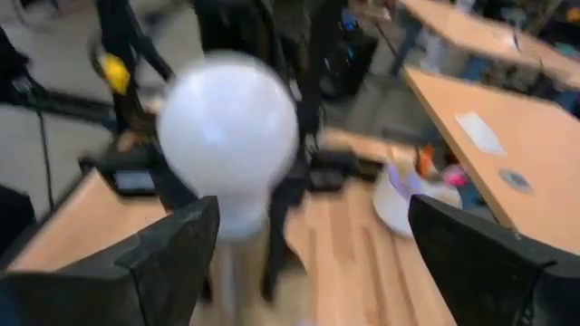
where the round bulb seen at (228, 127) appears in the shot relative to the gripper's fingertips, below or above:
above
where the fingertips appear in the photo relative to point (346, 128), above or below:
below
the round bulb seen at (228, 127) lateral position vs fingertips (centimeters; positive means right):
-3.2
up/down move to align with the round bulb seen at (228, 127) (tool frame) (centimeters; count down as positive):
-3.0
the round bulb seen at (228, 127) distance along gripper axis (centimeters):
1.3
